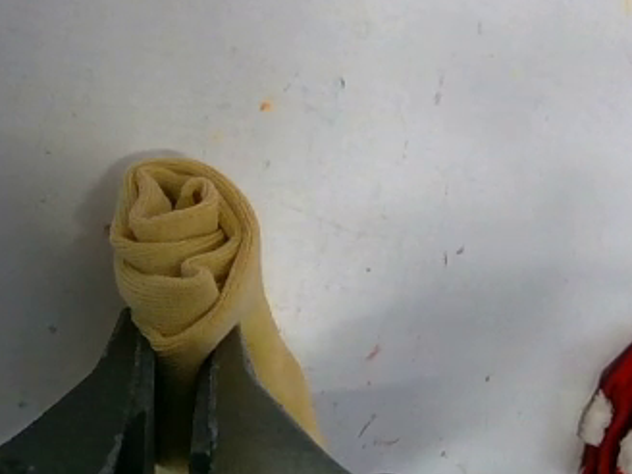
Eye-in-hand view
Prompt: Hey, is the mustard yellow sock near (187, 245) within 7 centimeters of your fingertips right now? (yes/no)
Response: Yes

